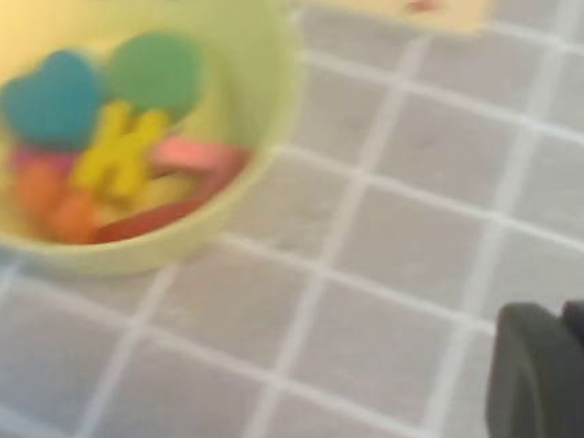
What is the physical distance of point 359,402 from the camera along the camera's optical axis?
0.251 metres

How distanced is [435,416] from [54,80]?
0.163 m

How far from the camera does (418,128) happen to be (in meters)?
0.295

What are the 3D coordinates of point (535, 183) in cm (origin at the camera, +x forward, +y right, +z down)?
(28.6, 8.3, -1.2)

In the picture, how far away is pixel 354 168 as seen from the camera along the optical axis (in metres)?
0.288

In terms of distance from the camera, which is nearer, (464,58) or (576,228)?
(576,228)

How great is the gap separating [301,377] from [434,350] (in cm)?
4.2

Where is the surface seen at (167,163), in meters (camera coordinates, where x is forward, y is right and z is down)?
(0.263, -0.040, -0.018)

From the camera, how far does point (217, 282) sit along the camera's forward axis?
0.879ft

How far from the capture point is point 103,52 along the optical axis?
0.299 metres

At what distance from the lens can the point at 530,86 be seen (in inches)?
11.96

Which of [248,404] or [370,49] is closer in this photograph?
[248,404]

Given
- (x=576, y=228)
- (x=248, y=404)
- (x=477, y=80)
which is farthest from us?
(x=477, y=80)

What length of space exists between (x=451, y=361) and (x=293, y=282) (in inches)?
2.16

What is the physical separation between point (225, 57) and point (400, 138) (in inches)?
2.73

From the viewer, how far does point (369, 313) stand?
10.40 inches

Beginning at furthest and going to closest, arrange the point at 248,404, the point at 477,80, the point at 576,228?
the point at 477,80 > the point at 576,228 > the point at 248,404

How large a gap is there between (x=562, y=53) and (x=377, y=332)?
13.1 centimetres

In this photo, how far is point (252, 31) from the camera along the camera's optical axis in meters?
0.280

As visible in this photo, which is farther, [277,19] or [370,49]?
[370,49]

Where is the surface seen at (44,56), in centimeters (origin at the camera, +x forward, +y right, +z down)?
(29.4, -9.1, -6.0)

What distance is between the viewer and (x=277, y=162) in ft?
0.947

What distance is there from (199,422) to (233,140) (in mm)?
97
